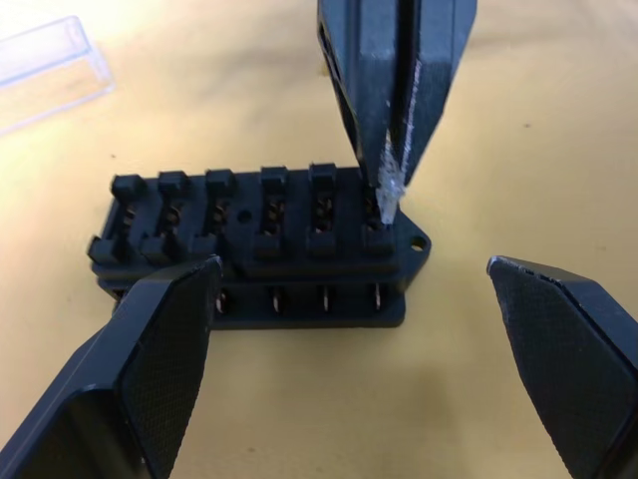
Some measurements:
Determine whether the point at (277, 207) is positioned farther from the camera than the point at (330, 19). True or false? true
How far from the camera would you say the point at (321, 357) is? No need to be exact. Write numbers in words. twelve centimetres
Compare the point at (272, 206) with the point at (589, 360): which one is closer to the camera? the point at (589, 360)
Could you estimate how far the point at (180, 202) is from the camera? No need to be exact. Write numbers in words. thirteen centimetres
How far back from the lens is the point at (309, 432)? No need to be exact. Write numbers in words. eleven centimetres
